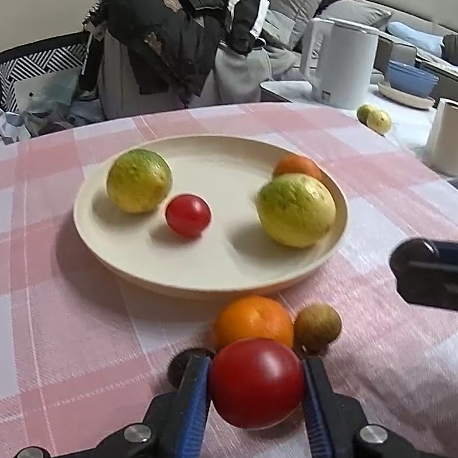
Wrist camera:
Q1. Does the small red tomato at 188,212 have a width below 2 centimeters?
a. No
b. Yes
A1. a.

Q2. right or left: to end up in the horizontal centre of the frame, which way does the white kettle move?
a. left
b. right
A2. a.

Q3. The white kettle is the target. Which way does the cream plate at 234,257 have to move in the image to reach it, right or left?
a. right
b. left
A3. a.

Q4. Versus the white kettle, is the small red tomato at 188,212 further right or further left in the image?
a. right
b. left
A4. b.

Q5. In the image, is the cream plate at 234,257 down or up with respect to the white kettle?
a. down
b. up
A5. a.

